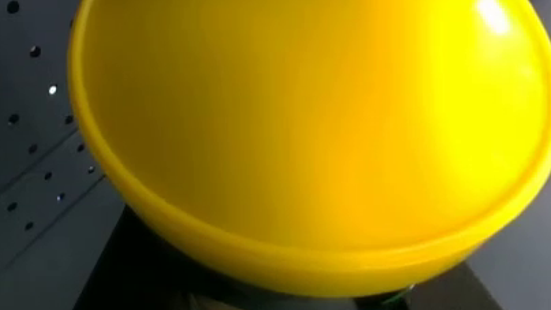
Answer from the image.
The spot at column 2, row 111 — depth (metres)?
0.223 m
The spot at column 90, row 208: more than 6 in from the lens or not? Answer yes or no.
yes
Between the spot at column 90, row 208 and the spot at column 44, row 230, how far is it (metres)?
0.031 m
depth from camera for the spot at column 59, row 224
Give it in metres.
0.277 m
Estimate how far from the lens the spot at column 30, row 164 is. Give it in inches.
9.9 in
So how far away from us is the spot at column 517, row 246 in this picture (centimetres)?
27.2 cm
